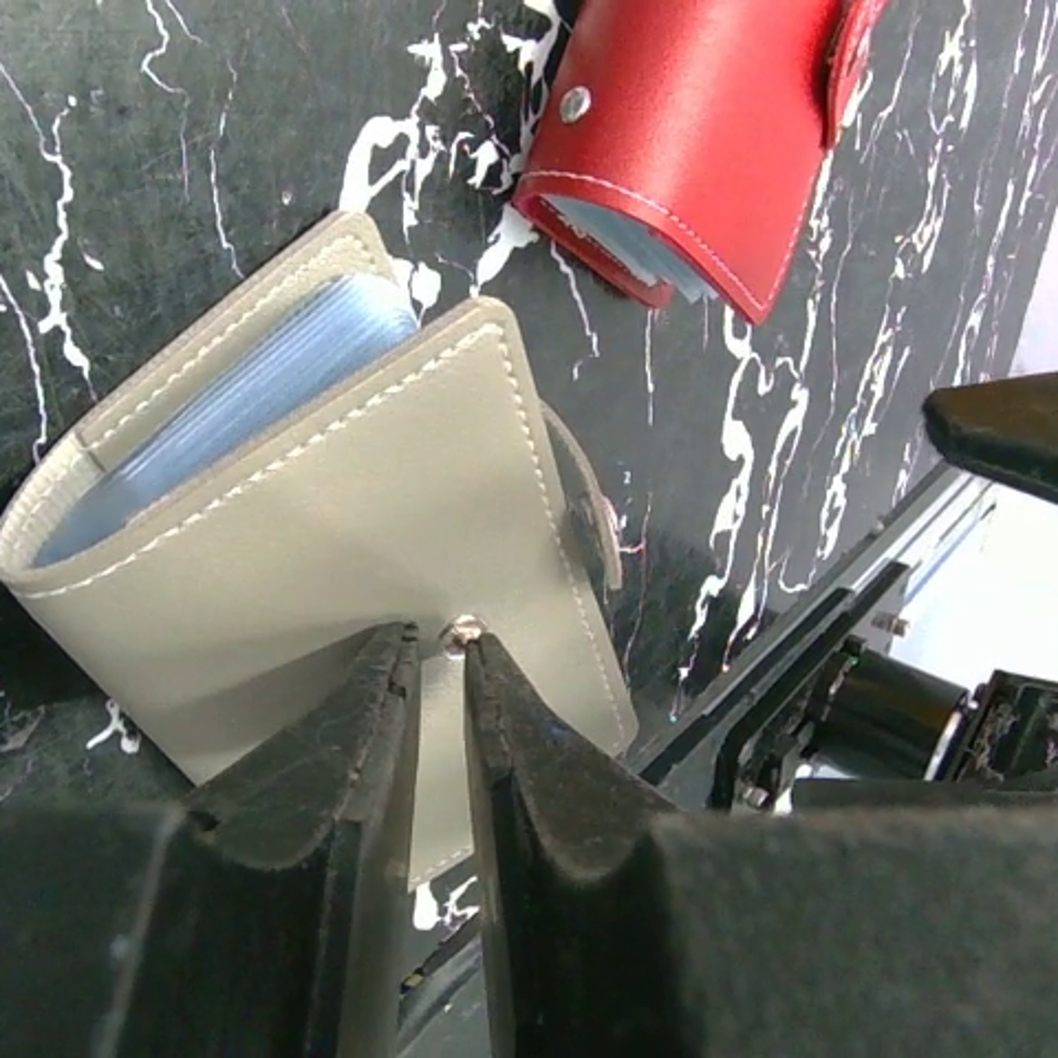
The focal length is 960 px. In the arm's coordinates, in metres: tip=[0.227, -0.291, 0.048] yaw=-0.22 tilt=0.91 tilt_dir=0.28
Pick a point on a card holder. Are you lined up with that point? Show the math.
Card holder: at (375, 516)
Spot straight below the gripper: (437, 651)
Error right in the picture ≈ -0.011 m
Error up in the picture ≈ 0.027 m
Picture right, in the arm's axes = (cos(yaw), sin(yaw)) = (cos(-0.22), sin(-0.22)) = (0.976, -0.218)
Picture up, in the arm's axes = (-sin(yaw), cos(yaw)) = (0.218, 0.976)
Move = error right × picture right + error up × picture up = -0.011 × (0.976, -0.218) + 0.027 × (0.218, 0.976) = (-0.005, 0.029) m
Target = tip + move = (0.227, -0.291) + (-0.005, 0.029) = (0.222, -0.262) m
Length of the move = √((-0.005)² + 0.029²) = 0.029 m
Lined up (within 0.02 m)? 0.029 ≥ 0.02, so no
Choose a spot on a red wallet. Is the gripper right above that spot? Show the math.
Red wallet: at (706, 87)
Spot straight below the gripper: (437, 651)
Error right in the picture ≈ 0.075 m
Error up in the picture ≈ 0.077 m
Picture right, in the arm's axes = (cos(yaw), sin(yaw)) = (cos(-0.22), sin(-0.22)) = (0.976, -0.218)
Picture up, in the arm's axes = (-sin(yaw), cos(yaw)) = (0.218, 0.976)
Move = error right × picture right + error up × picture up = 0.075 × (0.976, -0.218) + 0.077 × (0.218, 0.976) = (0.090, 0.059) m
Target = tip + move = (0.227, -0.291) + (0.090, 0.059) = (0.317, -0.232) m
Length of the move = √(0.090² + 0.059²) = 0.108 m
Lined up (within 0.02 m)? 0.108 ≥ 0.02, so no
